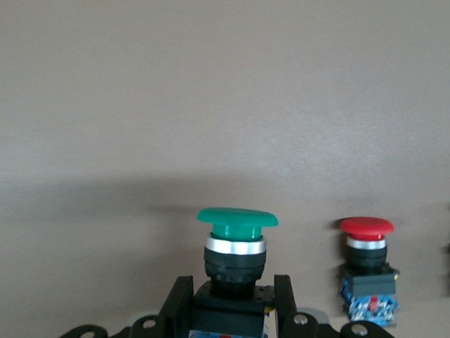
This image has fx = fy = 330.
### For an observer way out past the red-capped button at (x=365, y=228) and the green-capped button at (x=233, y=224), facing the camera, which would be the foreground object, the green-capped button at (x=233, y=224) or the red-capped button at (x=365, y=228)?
the red-capped button

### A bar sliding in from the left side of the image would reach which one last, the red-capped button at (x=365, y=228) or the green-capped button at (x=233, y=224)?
the red-capped button

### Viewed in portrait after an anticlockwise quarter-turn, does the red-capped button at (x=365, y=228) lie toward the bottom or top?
top

